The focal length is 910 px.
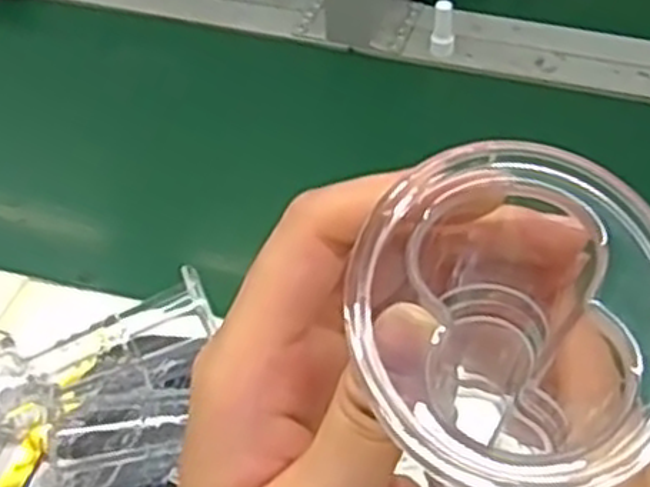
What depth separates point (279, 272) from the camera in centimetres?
19.8

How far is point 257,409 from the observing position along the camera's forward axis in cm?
19.8

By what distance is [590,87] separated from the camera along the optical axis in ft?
2.51

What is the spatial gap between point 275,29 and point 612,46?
303 millimetres

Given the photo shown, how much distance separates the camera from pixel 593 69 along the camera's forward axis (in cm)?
76.5

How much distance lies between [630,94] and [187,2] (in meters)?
0.41

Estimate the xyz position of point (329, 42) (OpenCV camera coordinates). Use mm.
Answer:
(5, -176, 794)

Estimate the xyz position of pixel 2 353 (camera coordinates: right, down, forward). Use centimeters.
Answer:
(-17.6, 6.0, 54.0)

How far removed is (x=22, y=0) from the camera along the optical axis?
89.1 cm

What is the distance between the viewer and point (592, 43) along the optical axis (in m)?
0.79

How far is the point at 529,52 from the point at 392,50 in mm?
120

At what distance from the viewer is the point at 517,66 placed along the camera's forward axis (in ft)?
2.52

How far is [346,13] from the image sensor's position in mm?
767

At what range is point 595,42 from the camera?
792mm

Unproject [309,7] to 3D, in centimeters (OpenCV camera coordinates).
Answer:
(-1.3, -21.7, 83.7)

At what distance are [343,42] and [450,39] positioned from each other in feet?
0.30
